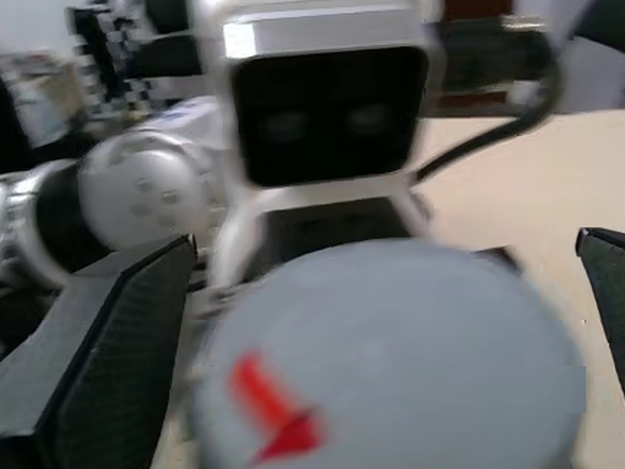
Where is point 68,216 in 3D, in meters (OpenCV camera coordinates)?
(-0.108, -0.008, 0.259)

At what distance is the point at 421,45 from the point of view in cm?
11.5

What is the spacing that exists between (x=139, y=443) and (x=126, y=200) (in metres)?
0.180

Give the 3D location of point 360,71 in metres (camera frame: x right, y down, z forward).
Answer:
(0.010, -0.034, 0.117)

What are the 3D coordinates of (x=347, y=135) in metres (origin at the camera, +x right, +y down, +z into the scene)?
(0.008, -0.023, 0.130)

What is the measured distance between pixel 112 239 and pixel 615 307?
8.33 inches

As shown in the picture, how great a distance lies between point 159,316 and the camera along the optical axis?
0.279 feet

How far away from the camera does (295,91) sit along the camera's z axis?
4.59 inches

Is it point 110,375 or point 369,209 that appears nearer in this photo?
point 110,375

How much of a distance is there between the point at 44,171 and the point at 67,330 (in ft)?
0.762

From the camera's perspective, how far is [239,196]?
0.486 feet

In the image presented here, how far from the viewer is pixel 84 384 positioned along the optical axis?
6.4 centimetres

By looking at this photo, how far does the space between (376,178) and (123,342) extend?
0.087 meters

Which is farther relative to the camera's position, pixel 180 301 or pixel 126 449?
pixel 180 301

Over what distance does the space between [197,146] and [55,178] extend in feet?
0.258

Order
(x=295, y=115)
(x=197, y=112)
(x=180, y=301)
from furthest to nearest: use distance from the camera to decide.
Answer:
(x=197, y=112) > (x=295, y=115) > (x=180, y=301)

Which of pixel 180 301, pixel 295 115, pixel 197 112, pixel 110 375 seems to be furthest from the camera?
pixel 197 112

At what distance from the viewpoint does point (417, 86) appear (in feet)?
0.401

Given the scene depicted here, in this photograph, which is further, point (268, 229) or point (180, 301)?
point (268, 229)

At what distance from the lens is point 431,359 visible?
0.246 feet

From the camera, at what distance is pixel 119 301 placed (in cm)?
7.3

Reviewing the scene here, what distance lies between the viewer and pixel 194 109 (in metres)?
0.242

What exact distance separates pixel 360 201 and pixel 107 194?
0.451 ft
